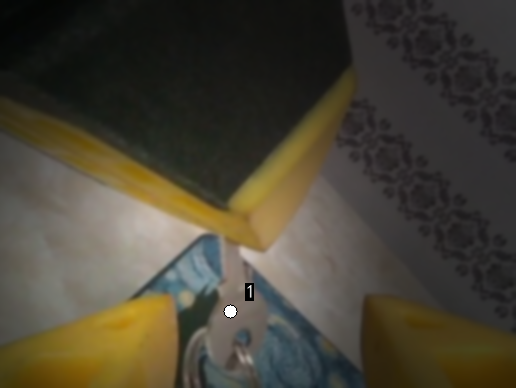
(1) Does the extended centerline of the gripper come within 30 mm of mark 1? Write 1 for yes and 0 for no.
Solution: 1
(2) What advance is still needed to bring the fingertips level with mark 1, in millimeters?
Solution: Approx. 13 mm.
